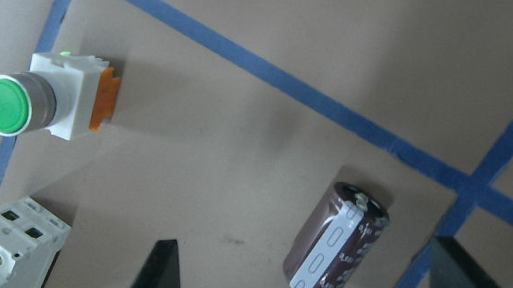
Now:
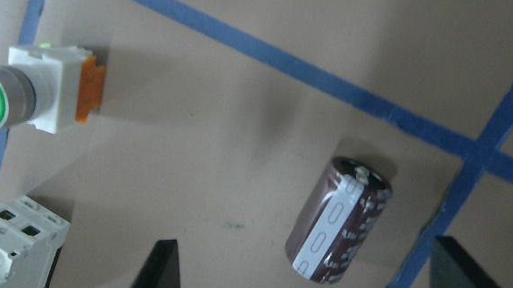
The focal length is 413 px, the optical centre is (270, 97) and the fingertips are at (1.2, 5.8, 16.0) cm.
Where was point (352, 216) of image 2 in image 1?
[351, 240]
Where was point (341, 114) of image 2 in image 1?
[344, 141]
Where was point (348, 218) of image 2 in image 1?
[347, 242]
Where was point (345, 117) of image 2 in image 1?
[348, 144]
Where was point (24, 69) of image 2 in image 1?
[46, 76]
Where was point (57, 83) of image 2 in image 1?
[77, 92]
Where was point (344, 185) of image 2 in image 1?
[345, 211]
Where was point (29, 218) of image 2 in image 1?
[33, 220]
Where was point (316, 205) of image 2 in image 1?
[316, 227]
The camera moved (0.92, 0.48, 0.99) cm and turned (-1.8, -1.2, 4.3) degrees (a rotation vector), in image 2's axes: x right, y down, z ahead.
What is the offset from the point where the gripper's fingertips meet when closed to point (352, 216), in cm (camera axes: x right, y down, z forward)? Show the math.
Same point in image 1: (351, 240)
Lens distortion: small
Corrected for the turn = (351, 240) rotated by (1.8, 1.2, -4.3) degrees = (369, 220)
Disparity in x = 369 - 352 = 17 px
Pixels from centre = 369 - 270 = 99 px
Depth = (focal length * move right - pixels from centre * move ahead) / disparity = (413 * 0.92 - 99 * 0.99) / 17 = (379.96 - 98.01) / 17 = 281.95 / 17 = 16.6 cm
Right of the camera = (x - centre x) * depth / focal length = (352 - 270) * 16.6 / 413 = 3.3 cm
Down from the camera = (y - centre y) * depth / focal length = (216 - 97) * 16.6 / 413 = 4.8 cm
Offset = (right, down, depth) - fingertips = (3.3, 4.8, 16.6) - (1.2, 5.8, 16.0) = (2.1, -1.0, 0.6) cm
Between the fingers? maybe
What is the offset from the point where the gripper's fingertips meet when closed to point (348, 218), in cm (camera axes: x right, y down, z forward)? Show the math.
Same point in image 1: (347, 242)
Lens distortion: small
Corrected for the turn = (347, 242) rotated by (1.8, 1.2, -4.3) degrees = (365, 222)
Disparity in x = 365 - 348 = 17 px
Pixels from centre = 365 - 270 = 95 px
Depth = (focal length * move right - pixels from centre * move ahead) / disparity = (413 * 0.92 - 95 * 0.99) / 17 = (379.96 - 94.05) / 17 = 285.91 / 17 = 16.8 cm
Right of the camera = (x - centre x) * depth / focal length = (348 - 270) * 16.8 / 413 = 3.2 cm
Down from the camera = (y - centre y) * depth / focal length = (218 - 97) * 16.8 / 413 = 4.9 cm
Offset = (right, down, depth) - fingertips = (3.2, 4.9, 16.8) - (1.2, 5.8, 16.0) = (2.0, -0.9, 0.8) cm
Between the fingers? maybe
